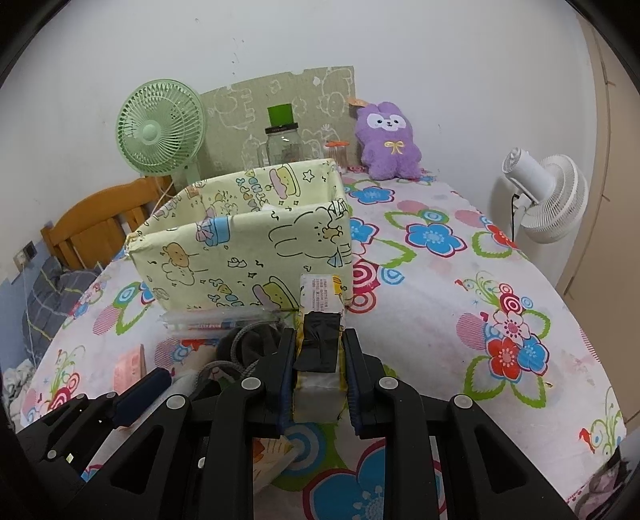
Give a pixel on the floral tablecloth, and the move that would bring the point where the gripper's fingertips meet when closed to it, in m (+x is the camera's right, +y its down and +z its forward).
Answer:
(459,288), offset (0.137, -0.022, 0.084)

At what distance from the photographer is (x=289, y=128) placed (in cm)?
43.7

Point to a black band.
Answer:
[320,348]

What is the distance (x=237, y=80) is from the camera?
18.22 inches

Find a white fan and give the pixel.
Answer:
(548, 199)

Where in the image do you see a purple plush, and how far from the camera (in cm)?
(388, 140), 45.8 cm

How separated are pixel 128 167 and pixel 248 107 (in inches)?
17.41

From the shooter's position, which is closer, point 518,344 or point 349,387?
point 349,387

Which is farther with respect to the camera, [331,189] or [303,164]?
[303,164]

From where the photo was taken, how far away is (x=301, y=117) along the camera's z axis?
53.7 cm

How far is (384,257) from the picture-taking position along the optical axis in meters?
0.268

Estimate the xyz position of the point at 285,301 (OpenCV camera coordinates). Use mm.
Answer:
(-28, 24, 208)

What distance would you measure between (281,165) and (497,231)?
316mm

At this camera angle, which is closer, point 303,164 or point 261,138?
point 303,164

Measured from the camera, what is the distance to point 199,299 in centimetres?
20.5

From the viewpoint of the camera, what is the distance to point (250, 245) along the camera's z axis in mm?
174

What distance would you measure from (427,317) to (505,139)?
748 mm

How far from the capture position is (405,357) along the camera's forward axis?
0.167 m

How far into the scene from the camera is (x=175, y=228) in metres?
0.163

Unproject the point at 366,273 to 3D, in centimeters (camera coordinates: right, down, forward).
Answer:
(4.9, 0.0, 25.0)

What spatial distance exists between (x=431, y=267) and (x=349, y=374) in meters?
0.197
